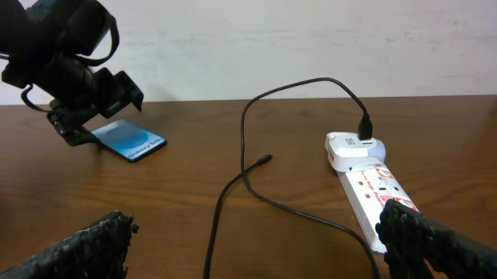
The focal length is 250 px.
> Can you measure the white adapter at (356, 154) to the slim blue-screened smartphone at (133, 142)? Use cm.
35.6 centimetres
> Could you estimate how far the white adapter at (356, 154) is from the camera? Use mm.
326 millimetres
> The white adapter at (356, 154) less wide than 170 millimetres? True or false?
True
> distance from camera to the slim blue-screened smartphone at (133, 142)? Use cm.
43.8 centimetres
